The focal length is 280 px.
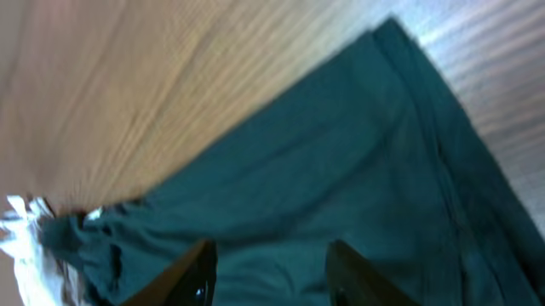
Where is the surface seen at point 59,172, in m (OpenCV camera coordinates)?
(-0.405, 0.040, 0.525)

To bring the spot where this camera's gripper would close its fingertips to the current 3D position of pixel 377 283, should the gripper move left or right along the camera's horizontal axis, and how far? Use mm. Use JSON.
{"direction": "right", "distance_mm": 24}

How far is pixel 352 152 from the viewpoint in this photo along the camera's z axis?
218 mm

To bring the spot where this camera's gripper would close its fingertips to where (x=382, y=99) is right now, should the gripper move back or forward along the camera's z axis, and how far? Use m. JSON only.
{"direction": "forward", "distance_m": 0.102}

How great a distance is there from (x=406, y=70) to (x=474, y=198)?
9.7 centimetres

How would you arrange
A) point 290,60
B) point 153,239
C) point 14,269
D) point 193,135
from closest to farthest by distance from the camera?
point 290,60, point 193,135, point 153,239, point 14,269

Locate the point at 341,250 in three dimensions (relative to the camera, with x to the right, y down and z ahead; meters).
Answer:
(0.022, 0.030, 0.083)

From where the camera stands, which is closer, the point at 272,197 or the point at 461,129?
the point at 461,129

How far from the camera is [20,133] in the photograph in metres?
0.578

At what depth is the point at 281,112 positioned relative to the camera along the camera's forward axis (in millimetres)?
242

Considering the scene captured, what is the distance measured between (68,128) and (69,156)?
5.6 centimetres

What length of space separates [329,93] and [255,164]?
0.328 feet

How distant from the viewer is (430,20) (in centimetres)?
17.1

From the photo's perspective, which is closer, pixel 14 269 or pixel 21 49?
pixel 21 49

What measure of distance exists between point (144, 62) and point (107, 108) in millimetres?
112

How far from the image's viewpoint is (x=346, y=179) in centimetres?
22.7

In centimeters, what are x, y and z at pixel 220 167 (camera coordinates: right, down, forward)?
(-5.2, 1.6, 29.4)

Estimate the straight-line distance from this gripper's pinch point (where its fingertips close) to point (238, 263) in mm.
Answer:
242

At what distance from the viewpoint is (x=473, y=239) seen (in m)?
0.186

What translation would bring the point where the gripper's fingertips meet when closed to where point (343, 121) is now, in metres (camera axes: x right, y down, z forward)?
(0.057, -0.058, 0.121)

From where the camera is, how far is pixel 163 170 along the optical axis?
34.9 cm

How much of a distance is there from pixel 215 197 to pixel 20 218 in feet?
2.018

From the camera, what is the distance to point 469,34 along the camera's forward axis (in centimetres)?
16.2

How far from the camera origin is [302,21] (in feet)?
0.695

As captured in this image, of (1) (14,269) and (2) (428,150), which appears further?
(1) (14,269)

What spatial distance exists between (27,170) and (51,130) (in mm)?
202

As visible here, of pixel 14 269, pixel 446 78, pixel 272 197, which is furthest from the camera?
pixel 14 269
